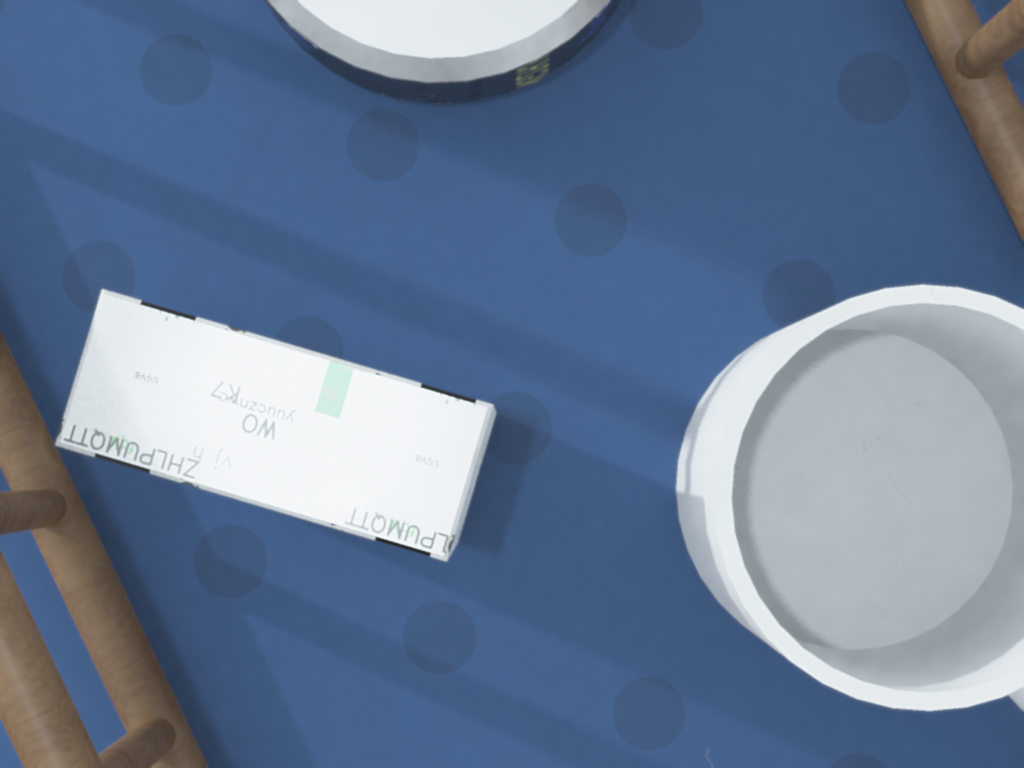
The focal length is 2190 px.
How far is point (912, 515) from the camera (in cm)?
45.1
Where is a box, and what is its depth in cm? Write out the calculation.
Pixel: (276, 425)
Opposite edges: (78, 367), (474, 484)
Span in the image = √((474 - 78)² + (484 - 367)²) = 413 px
Physical span ≈ 7.1 cm
Distance = focal length · physical span / span in the image = 2190 · 7.1 / 413 = 37.6 cm
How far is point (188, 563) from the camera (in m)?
0.454
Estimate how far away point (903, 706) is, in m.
0.370
